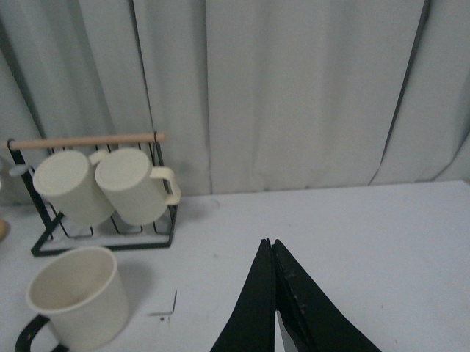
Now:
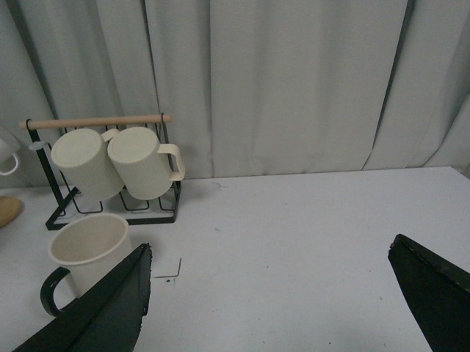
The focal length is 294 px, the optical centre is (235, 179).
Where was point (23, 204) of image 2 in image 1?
[8, 226]
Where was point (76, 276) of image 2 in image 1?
[58, 325]
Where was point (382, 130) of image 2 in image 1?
[391, 145]
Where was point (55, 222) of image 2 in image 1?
[41, 248]
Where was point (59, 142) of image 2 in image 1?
[43, 167]
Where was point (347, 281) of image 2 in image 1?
[358, 319]
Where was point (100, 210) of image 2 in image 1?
[91, 234]
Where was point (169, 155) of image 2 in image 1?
[162, 179]
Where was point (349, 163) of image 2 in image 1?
[355, 178]
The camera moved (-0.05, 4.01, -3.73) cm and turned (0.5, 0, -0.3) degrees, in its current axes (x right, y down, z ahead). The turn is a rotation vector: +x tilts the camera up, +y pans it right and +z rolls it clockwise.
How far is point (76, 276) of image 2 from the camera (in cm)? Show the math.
Same point in image 1: (58, 325)
Lens distortion: small
Corrected for the turn = (58, 325) rotated by (-0.5, 0, 0.3) degrees = (56, 327)
Parallax in y = 327 - 276 = 51 px
Pixels from centre = 327 - 179 = 148 px
Depth = (focal length × move down - pixels from centre × move ahead) / parallax = (294 × 4.01 - 148 × (-3.73)) / 51 = (1178.94 - (-552.04)) / 51 = 1730.98 / 51 = 33.9 cm
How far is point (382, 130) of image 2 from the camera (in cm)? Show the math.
Same point in image 1: (391, 145)
Lens distortion: small
Corrected for the turn = (391, 145) rotated by (-0.5, 0, 0.3) degrees = (391, 148)
Parallax in y = 148 - 130 = 18 px
Pixels from centre = 148 - 179 = -31 px
Depth = (focal length × move down - pixels from centre × move ahead) / parallax = (294 × 4.01 - (-31) × (-3.73)) / 18 = (1178.94 - 115.63) / 18 = 1063.31 / 18 = 59.1 cm
